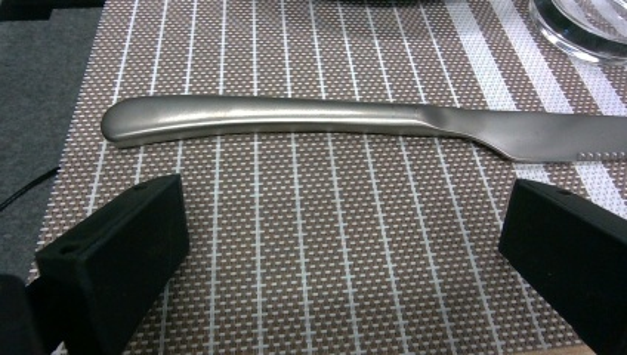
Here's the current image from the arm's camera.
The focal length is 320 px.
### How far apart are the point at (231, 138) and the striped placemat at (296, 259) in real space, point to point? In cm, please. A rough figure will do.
5

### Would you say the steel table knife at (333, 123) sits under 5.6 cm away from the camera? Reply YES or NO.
NO

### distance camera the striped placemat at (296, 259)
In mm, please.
94

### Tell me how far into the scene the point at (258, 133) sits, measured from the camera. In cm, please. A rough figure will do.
11

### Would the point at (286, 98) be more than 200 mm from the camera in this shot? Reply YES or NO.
NO

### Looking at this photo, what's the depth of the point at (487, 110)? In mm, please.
116

